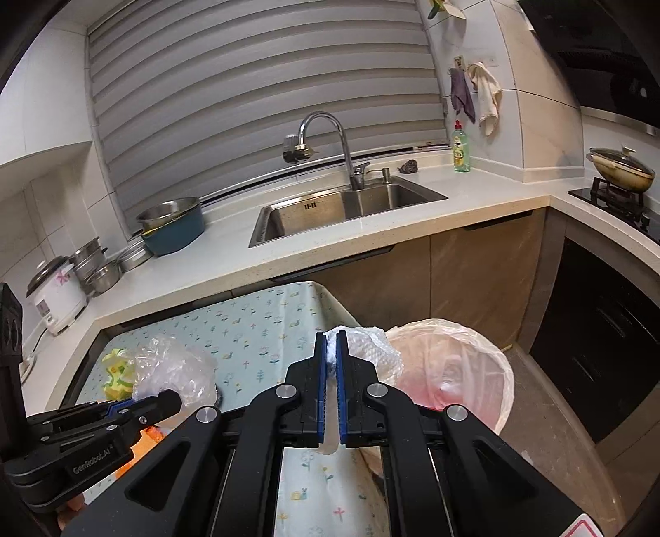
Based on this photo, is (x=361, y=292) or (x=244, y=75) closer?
(x=361, y=292)

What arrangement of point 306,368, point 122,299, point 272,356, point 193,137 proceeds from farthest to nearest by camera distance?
point 193,137, point 122,299, point 272,356, point 306,368

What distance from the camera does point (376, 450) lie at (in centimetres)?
24.8

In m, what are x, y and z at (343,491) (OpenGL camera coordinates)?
(0.013, -0.222, -0.198)

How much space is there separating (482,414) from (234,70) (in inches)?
52.99

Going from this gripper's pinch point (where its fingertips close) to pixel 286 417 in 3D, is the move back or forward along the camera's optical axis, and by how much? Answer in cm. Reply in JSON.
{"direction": "back", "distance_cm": 5.5}

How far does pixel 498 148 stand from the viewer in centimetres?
75.4

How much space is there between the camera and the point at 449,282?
68.8 cm

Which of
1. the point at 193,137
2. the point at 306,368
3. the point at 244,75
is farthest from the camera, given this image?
the point at 193,137

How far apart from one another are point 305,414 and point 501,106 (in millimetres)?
1076

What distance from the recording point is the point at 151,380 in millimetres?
134

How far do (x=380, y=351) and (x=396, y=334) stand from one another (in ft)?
0.97

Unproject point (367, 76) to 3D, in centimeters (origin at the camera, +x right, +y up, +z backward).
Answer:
(15.6, 87.6, -85.2)

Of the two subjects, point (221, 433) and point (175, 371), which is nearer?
point (221, 433)

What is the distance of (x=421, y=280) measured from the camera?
2.179ft

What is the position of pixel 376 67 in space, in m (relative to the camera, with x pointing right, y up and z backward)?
(0.196, 0.924, -0.832)

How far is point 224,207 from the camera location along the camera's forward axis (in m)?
1.00

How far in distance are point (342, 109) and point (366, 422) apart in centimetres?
114.7

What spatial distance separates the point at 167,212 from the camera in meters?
0.87

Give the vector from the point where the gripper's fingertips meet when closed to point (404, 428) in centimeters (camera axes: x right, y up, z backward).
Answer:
(2.0, -0.7, 6.6)

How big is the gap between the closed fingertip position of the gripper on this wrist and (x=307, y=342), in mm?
288

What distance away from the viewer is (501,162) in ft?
2.54

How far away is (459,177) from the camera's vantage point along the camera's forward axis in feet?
2.77

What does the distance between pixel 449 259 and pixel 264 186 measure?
808 mm

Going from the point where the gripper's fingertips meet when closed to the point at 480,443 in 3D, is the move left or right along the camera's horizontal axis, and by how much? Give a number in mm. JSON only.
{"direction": "right", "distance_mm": 42}

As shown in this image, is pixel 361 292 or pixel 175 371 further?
pixel 361 292

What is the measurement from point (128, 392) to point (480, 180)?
1146 millimetres
